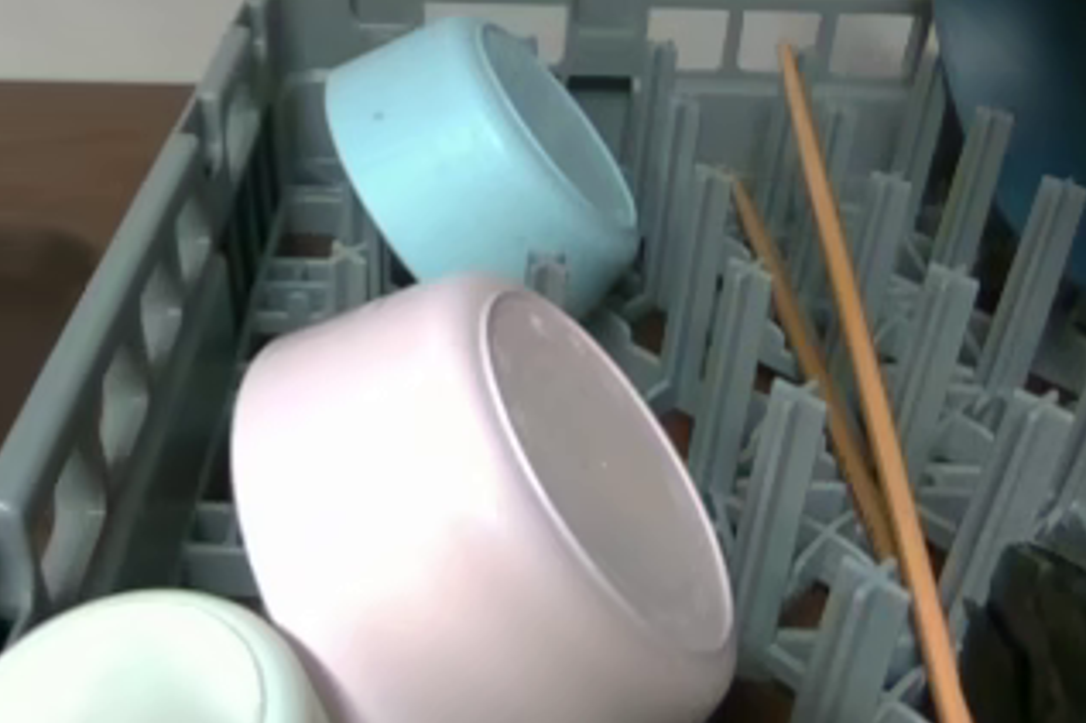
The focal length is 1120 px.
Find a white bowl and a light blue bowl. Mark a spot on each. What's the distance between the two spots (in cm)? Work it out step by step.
White bowl: at (471, 512), depth ≈ 18.5 cm
Light blue bowl: at (477, 162), depth ≈ 32.2 cm
Gap across the image ≈ 6.9 cm
Depth gap = 32.2 − 18.5 = 13.7 cm
Distance = √(gap across the image² + depth gap²) = √(6.9² + 13.7²) = 15.3 cm
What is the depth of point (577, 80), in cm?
48.5
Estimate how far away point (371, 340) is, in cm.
21.5
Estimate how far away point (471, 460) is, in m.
0.189
